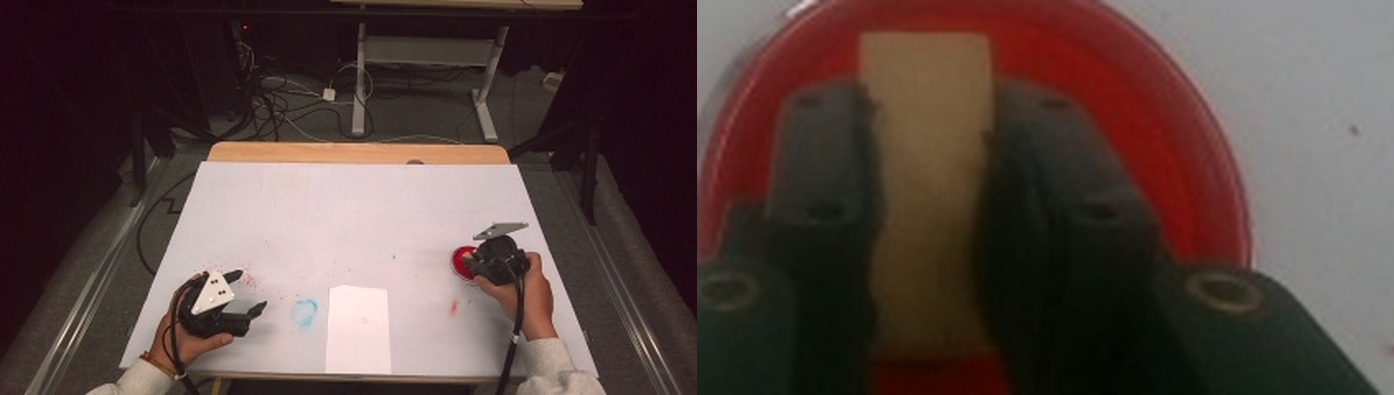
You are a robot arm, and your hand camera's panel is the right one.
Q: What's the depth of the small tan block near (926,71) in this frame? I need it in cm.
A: 9.9
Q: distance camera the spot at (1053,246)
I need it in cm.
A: 7.9
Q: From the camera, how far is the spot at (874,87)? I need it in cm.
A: 9.7
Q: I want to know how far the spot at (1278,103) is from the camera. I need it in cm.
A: 15.9
